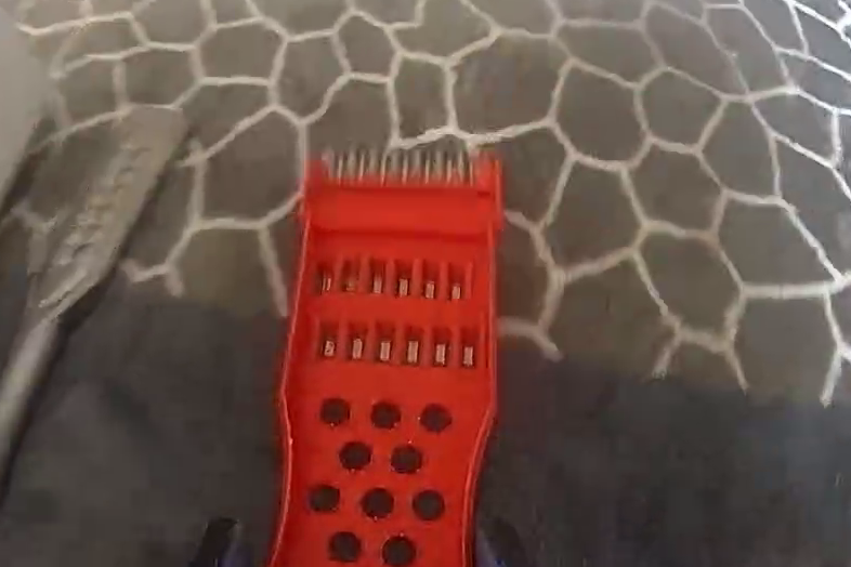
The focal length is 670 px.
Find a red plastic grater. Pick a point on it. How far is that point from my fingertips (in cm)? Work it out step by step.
Where the fingertips would meet: at (364, 542), depth ≈ 12.9 cm
Red plastic grater: at (388, 360), depth ≈ 13.3 cm
Ahead = object depth - fingertip depth = 13.3 - 12.9 = 0.4 cm
Right of the fingertips ≈ 0.5 cm
Down from the fingertips ≈ -3.6 cm
Straight-line distance = √(ahead² + right² + down²) = √(0.4² + 0.5² + (-3.6)²) = 3.7 cm
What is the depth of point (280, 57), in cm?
19.7
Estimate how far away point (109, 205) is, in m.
0.182
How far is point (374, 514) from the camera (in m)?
0.121
